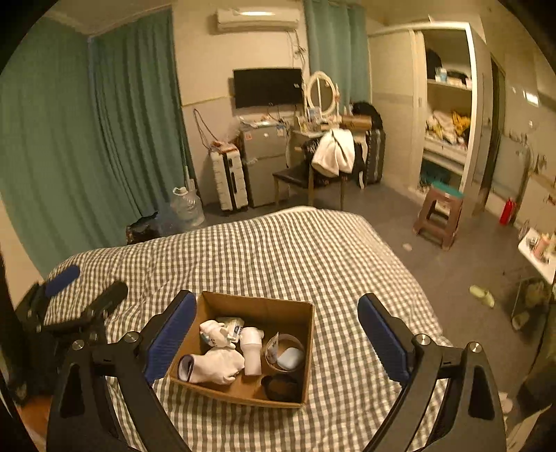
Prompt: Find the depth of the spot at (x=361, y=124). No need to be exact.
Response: 189 centimeters.

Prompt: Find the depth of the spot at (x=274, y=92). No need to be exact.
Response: 184 centimeters.

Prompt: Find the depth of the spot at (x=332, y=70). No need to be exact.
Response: 184 centimeters.

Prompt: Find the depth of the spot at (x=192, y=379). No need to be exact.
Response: 27 centimeters.

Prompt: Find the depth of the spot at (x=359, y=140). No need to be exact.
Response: 200 centimeters.

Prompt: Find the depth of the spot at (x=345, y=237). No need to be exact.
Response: 67 centimeters.

